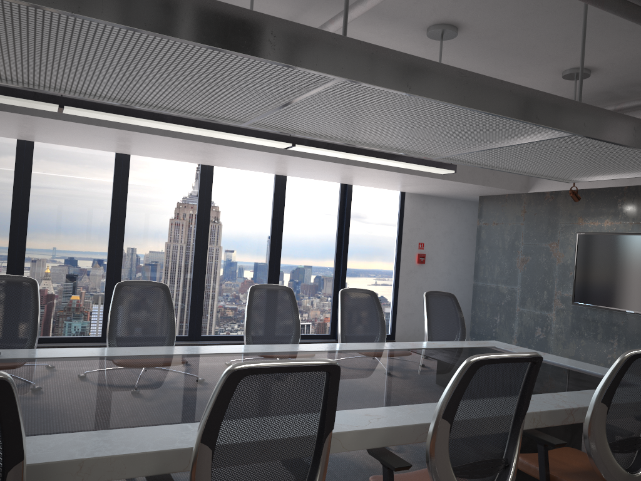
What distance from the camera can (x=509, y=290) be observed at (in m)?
8.36

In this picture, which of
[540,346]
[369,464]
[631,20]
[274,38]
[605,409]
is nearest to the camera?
[274,38]

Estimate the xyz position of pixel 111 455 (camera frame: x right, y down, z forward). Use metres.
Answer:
(-0.71, 0.73, 1.90)

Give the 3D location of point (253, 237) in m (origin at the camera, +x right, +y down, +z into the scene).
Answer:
(-1.01, -0.05, 8.29)

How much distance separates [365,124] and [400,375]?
160 cm

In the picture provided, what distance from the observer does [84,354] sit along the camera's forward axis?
342 cm

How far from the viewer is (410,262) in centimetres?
952

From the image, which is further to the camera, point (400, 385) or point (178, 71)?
point (400, 385)

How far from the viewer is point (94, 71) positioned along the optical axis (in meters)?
2.79

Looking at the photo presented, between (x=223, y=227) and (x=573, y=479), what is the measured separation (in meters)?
6.12

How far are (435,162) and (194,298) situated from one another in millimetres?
3932

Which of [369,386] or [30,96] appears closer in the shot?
[369,386]

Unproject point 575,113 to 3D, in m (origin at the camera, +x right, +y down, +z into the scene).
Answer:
(1.51, -0.75, 3.28)

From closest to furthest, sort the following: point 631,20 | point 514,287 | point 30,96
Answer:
point 631,20, point 30,96, point 514,287

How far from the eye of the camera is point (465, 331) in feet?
17.9

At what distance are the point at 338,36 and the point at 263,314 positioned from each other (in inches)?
104

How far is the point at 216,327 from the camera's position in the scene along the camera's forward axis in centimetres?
805

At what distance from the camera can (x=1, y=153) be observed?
22.2ft

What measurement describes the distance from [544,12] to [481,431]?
125 inches

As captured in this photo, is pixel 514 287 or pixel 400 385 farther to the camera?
pixel 514 287

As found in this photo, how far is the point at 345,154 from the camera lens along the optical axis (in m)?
5.52

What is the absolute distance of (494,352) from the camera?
4629mm

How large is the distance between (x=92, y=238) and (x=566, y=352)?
6447mm
